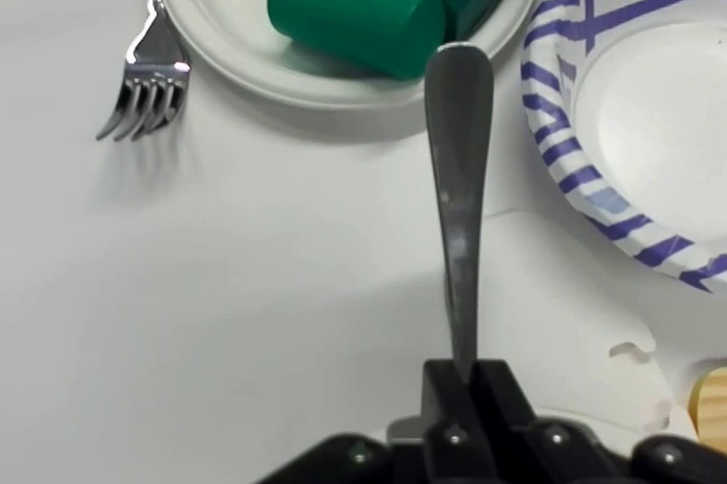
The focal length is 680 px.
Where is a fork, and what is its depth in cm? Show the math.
Pixel: (153, 90)
Opposite edges: (124, 66), (187, 87)
Apparent size = √((187 − 124)² + (87 − 66)²) = 66 px
True size ≈ 2.6 cm
Depth = focal length × true size ÷ apparent size = 680 × 2.6 ÷ 66 = 26.8 cm
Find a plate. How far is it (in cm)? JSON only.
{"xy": [288, 73], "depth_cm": 25.2}
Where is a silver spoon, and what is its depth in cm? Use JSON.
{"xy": [457, 66], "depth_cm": 16.7}
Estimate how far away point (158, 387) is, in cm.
23.3
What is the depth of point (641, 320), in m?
0.238
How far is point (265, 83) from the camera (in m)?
0.250
